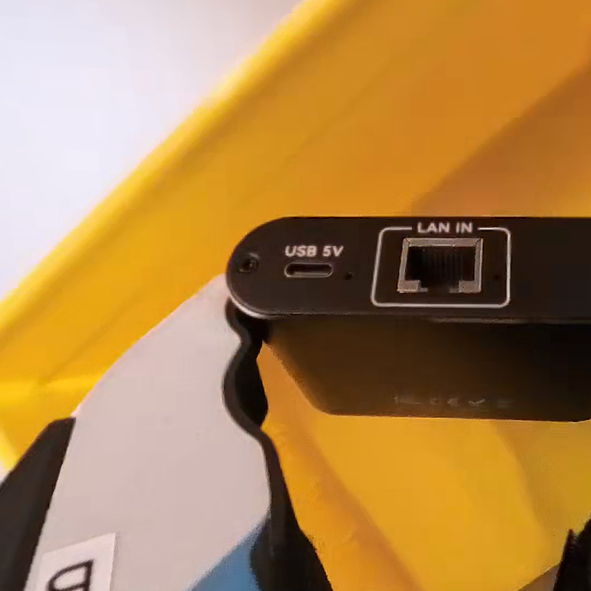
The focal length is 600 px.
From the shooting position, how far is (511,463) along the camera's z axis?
0.642ft

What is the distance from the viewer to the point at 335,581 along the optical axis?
20.3 centimetres

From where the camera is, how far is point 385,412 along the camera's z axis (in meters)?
0.135

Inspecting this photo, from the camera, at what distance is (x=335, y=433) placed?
8.88 inches

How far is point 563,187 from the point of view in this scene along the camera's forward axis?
18.7 cm

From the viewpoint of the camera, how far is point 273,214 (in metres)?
0.170

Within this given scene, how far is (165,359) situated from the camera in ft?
0.351

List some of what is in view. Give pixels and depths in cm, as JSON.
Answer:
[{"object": "black ethernet switch", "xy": [444, 300], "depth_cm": 10.0}, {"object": "yellow bin", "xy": [432, 36], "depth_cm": 13.6}]

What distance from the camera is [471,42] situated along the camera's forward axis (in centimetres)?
14.5
